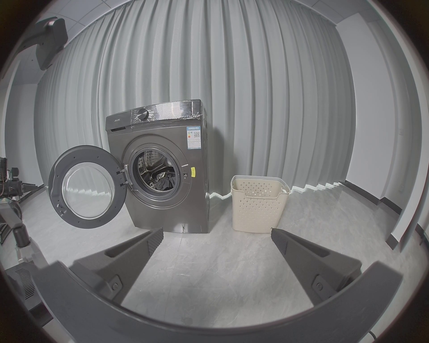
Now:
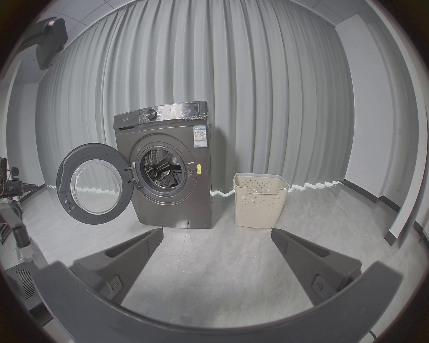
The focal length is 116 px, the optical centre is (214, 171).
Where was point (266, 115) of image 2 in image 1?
[265, 114]
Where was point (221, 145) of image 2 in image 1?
[219, 146]
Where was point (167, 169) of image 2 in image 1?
[163, 171]
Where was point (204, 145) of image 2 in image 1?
[198, 146]
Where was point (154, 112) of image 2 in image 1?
[145, 112]
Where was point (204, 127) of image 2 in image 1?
[198, 127]
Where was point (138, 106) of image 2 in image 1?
[134, 105]
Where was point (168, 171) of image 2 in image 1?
[163, 173]
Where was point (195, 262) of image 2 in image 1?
[190, 269]
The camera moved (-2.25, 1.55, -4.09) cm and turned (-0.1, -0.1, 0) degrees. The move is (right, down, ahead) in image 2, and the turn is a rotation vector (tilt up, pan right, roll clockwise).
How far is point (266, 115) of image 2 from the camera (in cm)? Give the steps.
In image 1: (265, 114)
Lens distortion: too large to triangulate
Depth by eye: about 103.0 cm
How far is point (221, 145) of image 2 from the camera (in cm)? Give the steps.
In image 1: (219, 146)
Lens distortion: small
Without the rotation = (219, 146) rotated by (0.1, 0.1, 0) degrees = (219, 146)
Shift in x = 219 - 221 = -2 px, too small to triangulate
Depth by eye: about 112.9 cm
